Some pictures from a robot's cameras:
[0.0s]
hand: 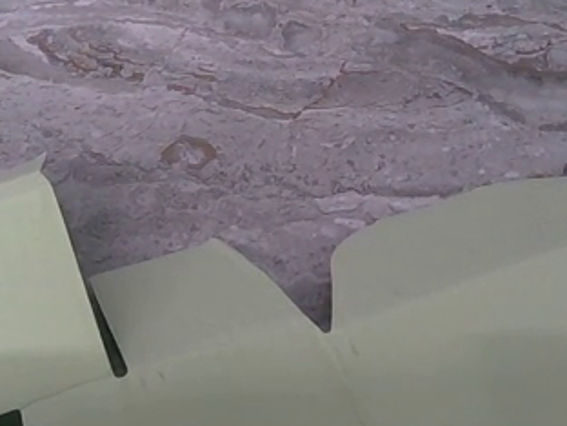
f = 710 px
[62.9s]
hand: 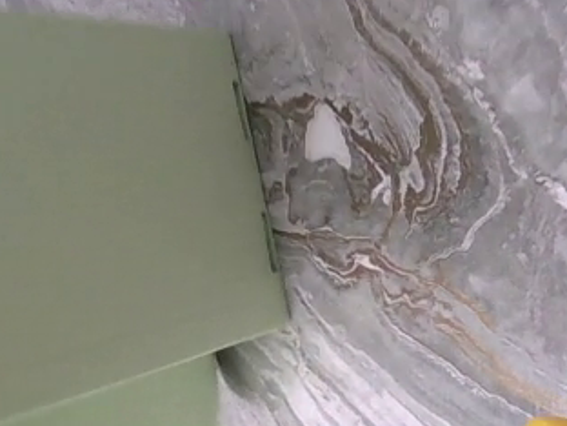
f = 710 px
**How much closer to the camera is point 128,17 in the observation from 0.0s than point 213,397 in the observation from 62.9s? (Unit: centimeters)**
5.0 cm

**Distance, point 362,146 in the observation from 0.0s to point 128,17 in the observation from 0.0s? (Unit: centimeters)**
8.9 cm

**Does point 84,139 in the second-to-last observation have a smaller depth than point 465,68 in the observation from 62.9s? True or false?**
false

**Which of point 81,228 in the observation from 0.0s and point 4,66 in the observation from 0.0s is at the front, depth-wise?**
point 81,228 in the observation from 0.0s

